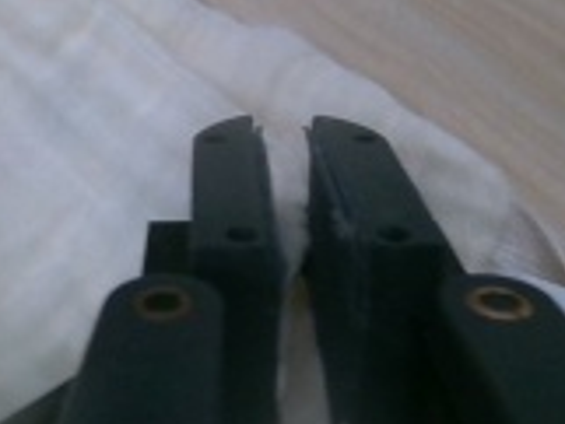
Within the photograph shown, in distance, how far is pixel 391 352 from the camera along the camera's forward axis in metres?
0.076

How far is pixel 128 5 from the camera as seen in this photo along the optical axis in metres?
0.125

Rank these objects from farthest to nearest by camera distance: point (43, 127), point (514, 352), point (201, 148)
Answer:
point (43, 127), point (201, 148), point (514, 352)

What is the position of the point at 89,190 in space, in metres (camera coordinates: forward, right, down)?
(0.104, -0.027, -0.003)

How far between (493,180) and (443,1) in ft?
0.129

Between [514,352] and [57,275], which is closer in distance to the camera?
[514,352]

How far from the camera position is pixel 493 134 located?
0.410 ft

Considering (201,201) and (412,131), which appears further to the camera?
(412,131)

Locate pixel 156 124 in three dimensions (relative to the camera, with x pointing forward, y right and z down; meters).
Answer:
(0.109, -0.018, -0.013)

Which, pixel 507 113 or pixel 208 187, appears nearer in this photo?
pixel 208 187

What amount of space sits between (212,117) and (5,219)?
3.2 centimetres

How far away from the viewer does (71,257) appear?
0.099 meters

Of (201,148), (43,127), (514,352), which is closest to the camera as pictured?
(514,352)

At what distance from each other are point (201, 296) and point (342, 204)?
0.020m

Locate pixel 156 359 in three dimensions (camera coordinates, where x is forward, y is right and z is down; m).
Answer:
(0.062, -0.010, 0.012)

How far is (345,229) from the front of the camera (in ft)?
0.258

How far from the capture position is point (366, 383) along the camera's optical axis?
7.6cm

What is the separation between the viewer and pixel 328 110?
0.367 feet

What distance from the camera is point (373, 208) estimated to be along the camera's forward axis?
0.079 m

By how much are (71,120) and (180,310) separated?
5.4cm

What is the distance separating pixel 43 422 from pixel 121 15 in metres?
0.079

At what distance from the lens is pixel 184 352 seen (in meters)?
0.062
